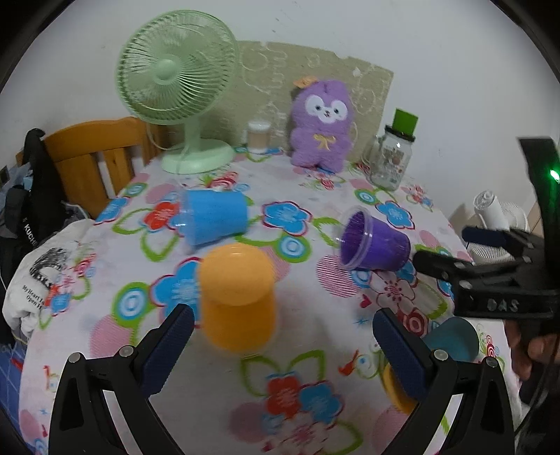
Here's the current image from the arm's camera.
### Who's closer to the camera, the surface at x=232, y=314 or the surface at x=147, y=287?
surface at x=232, y=314

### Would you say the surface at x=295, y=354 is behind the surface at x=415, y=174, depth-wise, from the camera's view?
No.

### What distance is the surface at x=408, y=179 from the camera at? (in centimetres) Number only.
52.4

